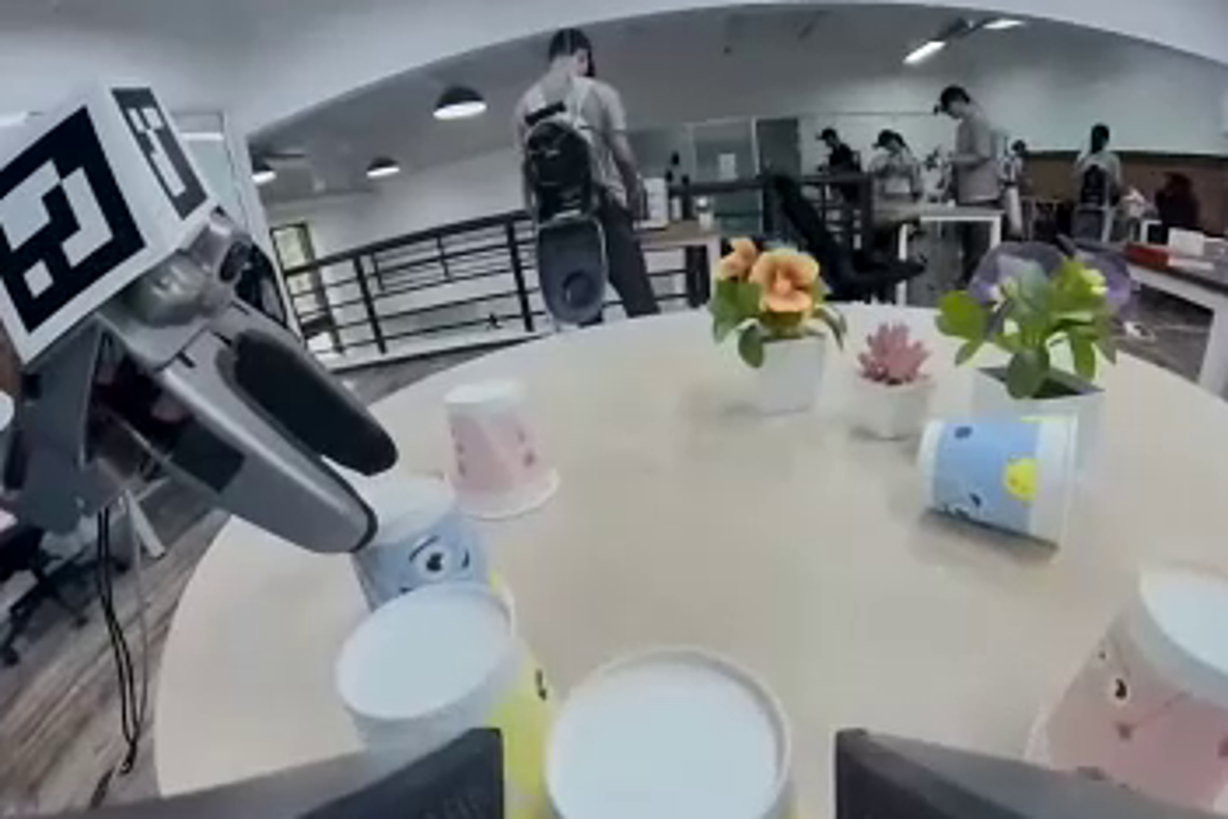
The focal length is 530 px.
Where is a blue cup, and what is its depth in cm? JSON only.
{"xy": [988, 470], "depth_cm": 25.3}
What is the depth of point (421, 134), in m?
3.824
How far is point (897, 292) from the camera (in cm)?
316.4
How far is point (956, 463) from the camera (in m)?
0.266
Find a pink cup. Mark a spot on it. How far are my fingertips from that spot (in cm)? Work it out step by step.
Where the fingertips would meet: at (632, 729), depth ≈ 10.7 cm
Pink cup: at (498, 470), depth ≈ 34.2 cm
Forward = object depth - fingertip depth = 34.2 - 10.7 = 23.5 cm
Right of the fingertips ≈ -10.4 cm
Down from the fingertips ≈ -6.0 cm
Straight-line distance = sqrt(forward^2 + right^2 + down^2) = sqrt(23.5^2 + (-10.4)^2 + (-6.0)^2) = 26.4 cm
